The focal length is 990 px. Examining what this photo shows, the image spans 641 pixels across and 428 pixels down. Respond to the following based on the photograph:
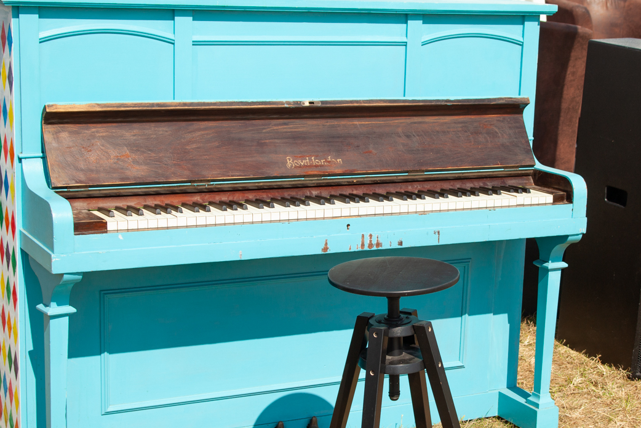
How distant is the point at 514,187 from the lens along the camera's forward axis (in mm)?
3319

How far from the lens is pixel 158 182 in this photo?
9.45 ft

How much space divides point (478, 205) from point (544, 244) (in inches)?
15.0

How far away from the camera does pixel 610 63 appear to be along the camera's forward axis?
4.04 metres

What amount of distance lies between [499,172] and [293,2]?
878 millimetres

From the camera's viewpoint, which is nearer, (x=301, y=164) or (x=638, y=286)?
(x=301, y=164)

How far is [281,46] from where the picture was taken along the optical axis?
10.5 feet

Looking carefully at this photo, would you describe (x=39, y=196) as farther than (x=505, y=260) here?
No

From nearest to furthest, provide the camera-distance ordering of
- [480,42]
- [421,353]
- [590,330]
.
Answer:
1. [421,353]
2. [480,42]
3. [590,330]

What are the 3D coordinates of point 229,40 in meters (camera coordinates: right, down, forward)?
(-0.28, -0.53, 3.11)

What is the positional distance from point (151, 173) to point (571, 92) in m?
2.99

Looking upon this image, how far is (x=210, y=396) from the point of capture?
3.27m

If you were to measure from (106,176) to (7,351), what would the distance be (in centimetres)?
80

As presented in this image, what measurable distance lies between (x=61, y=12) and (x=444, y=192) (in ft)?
4.18

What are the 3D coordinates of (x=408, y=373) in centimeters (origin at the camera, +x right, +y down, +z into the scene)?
(23, 42, 261)

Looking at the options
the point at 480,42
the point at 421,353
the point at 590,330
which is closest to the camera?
the point at 421,353

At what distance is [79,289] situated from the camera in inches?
118

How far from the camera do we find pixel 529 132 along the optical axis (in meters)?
3.55

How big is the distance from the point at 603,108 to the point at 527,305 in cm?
114

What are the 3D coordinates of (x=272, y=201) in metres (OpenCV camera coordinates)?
(-0.14, -0.04, 3.00)

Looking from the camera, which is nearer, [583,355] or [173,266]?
[173,266]

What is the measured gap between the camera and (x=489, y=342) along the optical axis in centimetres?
366

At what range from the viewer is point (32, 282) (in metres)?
3.03
